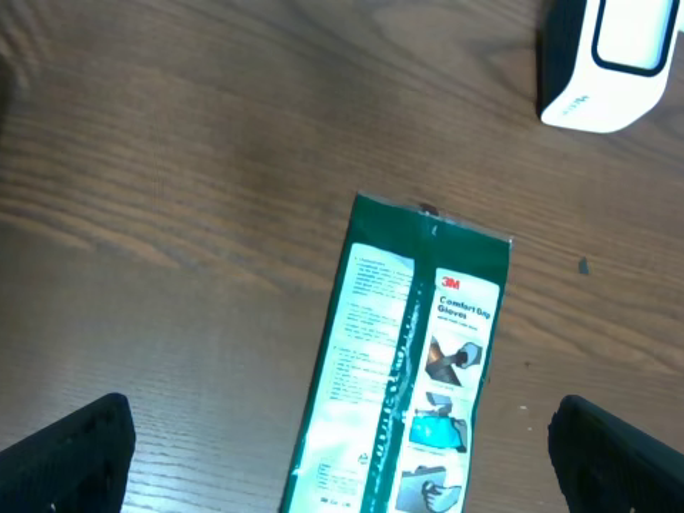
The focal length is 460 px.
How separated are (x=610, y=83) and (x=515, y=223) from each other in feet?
0.440

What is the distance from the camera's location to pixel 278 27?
0.382 metres

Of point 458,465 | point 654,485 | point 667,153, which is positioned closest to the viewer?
point 654,485

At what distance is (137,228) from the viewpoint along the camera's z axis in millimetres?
334

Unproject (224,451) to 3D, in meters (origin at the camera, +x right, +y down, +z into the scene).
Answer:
(-0.084, 0.138, 0.327)

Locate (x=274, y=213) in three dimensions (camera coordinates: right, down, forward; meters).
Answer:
(-0.053, -0.034, 0.360)

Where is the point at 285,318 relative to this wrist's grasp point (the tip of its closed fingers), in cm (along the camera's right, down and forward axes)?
(-4.1, 1.3, 25.5)

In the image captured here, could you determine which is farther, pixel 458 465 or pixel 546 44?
pixel 546 44

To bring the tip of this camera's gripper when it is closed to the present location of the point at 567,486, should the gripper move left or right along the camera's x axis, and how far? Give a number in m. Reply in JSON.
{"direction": "right", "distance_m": 0.045}

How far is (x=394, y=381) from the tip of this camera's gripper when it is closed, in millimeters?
265

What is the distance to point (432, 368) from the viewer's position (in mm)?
357

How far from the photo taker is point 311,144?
1.229 ft

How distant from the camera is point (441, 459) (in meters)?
0.347

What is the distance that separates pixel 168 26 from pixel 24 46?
0.103m

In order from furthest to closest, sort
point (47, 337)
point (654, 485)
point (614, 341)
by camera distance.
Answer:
point (614, 341) > point (47, 337) > point (654, 485)

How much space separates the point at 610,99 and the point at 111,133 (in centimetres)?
40.2

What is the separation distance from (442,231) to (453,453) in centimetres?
17.4

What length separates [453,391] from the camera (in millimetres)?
358

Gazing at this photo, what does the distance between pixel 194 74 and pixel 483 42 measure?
262 millimetres

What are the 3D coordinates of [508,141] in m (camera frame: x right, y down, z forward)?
(0.150, -0.104, 0.419)

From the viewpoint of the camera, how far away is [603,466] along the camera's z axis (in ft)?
0.254

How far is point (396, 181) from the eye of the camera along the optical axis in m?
0.387

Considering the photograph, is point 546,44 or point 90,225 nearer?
point 90,225

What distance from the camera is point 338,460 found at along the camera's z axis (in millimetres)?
332

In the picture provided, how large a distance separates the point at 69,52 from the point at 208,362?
0.830 ft

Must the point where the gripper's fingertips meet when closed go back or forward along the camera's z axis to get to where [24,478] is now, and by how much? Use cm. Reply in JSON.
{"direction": "back", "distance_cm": 3.1}

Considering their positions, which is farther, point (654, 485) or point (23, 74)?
point (23, 74)
